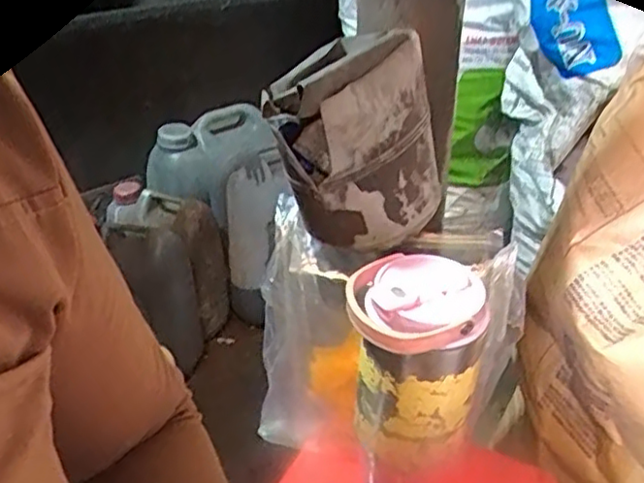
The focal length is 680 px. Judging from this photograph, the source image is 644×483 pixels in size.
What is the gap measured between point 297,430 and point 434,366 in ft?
0.806

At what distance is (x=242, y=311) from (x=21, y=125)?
89.0 cm

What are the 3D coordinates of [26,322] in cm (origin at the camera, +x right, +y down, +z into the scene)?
(-9.2, 2.5, 21.2)

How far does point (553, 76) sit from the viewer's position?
760 millimetres

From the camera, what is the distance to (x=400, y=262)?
1.623ft

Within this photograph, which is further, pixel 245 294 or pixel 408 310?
pixel 245 294

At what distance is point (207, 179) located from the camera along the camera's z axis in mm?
1058

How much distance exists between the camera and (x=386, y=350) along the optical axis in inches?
17.39

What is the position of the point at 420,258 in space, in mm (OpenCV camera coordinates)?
(71, 12, 493)

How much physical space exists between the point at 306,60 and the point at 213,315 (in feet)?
2.284

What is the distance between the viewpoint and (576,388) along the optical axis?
0.671m

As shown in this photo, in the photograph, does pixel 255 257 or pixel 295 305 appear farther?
pixel 255 257

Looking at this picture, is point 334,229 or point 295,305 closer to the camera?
point 334,229

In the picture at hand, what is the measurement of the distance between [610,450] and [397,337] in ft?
1.093

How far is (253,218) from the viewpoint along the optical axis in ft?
3.288

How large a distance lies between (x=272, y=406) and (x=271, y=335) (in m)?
0.087

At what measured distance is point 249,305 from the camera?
108.4 cm

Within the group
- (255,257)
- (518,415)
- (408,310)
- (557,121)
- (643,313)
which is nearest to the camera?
(408,310)

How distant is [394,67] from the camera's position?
1.488 ft

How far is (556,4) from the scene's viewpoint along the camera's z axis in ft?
2.109

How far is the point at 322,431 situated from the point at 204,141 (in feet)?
1.970

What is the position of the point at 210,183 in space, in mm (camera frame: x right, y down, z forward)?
(-172, -89, 1053)

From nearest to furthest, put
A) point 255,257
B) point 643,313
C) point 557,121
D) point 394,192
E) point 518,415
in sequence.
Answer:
point 394,192
point 643,313
point 557,121
point 518,415
point 255,257
